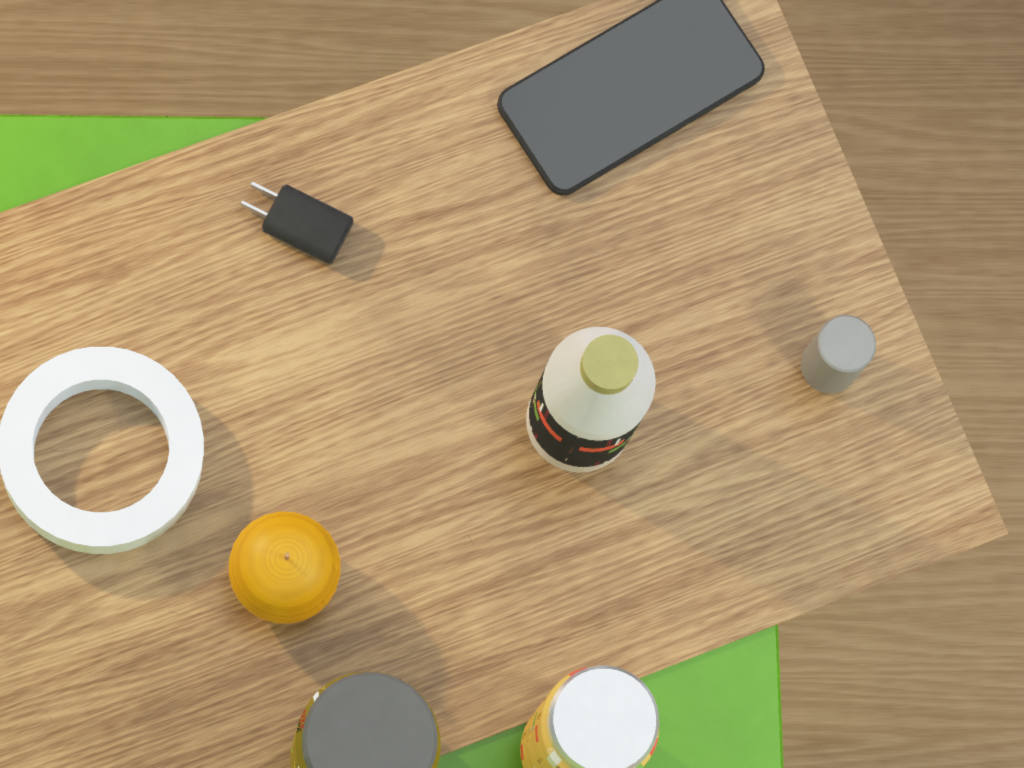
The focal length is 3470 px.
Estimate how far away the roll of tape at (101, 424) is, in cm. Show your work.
Physical span: about 11.6 cm
Opposite edges: (101, 347), (101, 553)
Apparent span = 553 - 347 = 206 px
Depth = focal length * physical span / apparent span = 3470 * 11.6 / 206 = 195.4 cm
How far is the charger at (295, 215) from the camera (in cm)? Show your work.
Physical span: about 3.1 cm
Opposite edges: (282, 241), (306, 194)
Apparent span = sqrt((306 - 282)^2 + (241 - 194)^2) = 53 px
Depth = focal length * physical span / apparent span = 3470 * 3.1 / 53 = 203.0 cm
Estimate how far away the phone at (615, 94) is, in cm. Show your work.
Physical span: about 15.0 cm
Opposite edges: (524, 149), (737, 22)
Apparent span = sqrt((737 - 524)^2 + (149 - 22)^2) = 248 px
Depth = focal length * physical span / apparent span = 3470 * 15.0 / 248 = 209.9 cm
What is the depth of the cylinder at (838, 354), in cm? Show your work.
Physical span: about 3.3 cm
Opposite edges: (816, 335), (860, 373)
Apparent span = sqrt((860 - 816)^2 + (373 - 335)^2) = 58 px
Depth = focal length * physical span / apparent span = 3470 * 3.3 / 58 = 197.4 cm
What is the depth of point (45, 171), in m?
1.989
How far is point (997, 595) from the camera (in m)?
2.669
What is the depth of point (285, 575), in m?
1.890
